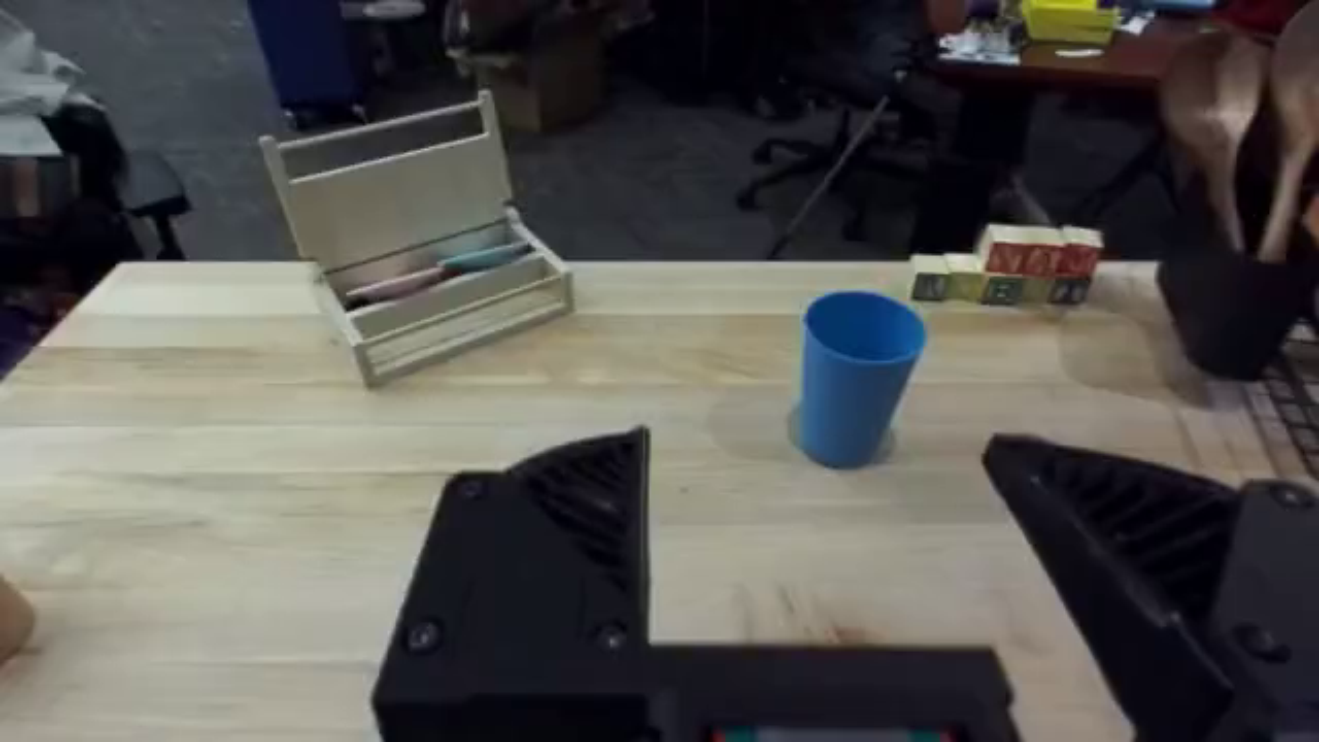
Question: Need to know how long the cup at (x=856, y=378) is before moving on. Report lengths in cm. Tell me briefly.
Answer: At full length, the cup at (x=856, y=378) measures close to 11.8 cm.

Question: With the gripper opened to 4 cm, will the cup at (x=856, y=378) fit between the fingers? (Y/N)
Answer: N

